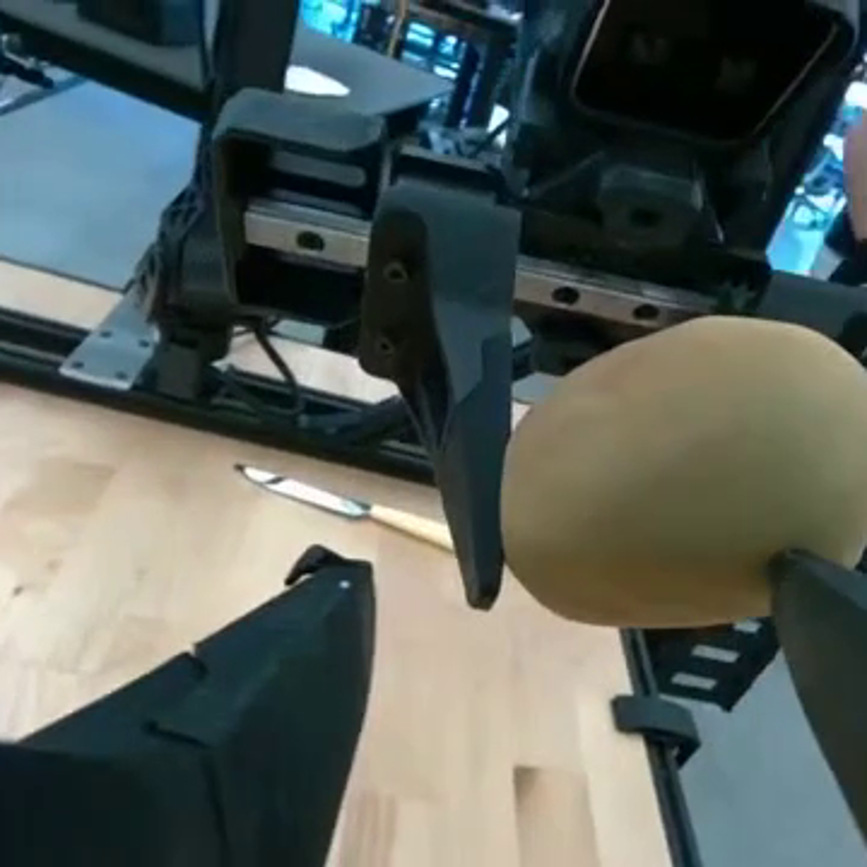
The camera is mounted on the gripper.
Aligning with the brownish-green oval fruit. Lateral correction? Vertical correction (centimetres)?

1.6 cm to the right; 1.8 cm up

